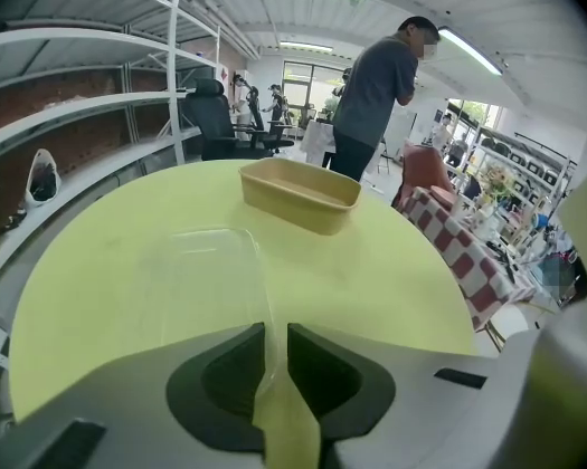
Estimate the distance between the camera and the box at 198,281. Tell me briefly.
About 14.1 cm.
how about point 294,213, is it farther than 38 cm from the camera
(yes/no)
No.
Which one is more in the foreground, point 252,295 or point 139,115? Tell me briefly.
Point 252,295, it seems.
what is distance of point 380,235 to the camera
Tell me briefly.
I'd estimate 24.5 cm.
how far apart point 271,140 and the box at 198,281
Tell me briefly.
About 249.6 cm.
